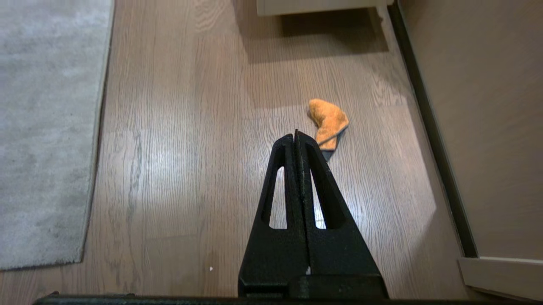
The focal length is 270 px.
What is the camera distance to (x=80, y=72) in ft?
2.674

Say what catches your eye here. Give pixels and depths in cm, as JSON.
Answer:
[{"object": "cloth", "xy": [327, 122], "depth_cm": 70.3}, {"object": "floor", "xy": [191, 170], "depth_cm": 71.7}]

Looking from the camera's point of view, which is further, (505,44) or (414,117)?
(414,117)

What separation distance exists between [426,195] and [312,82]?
0.434 meters

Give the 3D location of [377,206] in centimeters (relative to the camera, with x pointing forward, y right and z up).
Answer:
(68.1, 26.9, -14.5)

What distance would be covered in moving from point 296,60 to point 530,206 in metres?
0.649

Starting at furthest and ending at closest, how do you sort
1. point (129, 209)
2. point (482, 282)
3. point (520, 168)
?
1. point (129, 209)
2. point (482, 282)
3. point (520, 168)

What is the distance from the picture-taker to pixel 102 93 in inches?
31.12

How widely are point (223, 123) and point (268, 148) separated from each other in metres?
0.152

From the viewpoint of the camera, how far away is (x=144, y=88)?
2.635ft

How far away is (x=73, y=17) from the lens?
88.8 centimetres

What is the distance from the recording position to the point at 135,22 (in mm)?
885

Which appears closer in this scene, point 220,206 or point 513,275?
point 513,275

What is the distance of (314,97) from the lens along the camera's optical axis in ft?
2.600

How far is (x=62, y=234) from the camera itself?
0.648 metres

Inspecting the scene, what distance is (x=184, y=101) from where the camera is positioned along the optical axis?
78.8cm

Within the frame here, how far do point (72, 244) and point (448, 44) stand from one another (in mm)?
1011

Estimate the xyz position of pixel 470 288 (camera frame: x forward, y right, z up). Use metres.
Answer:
(0.611, 0.461, -0.322)
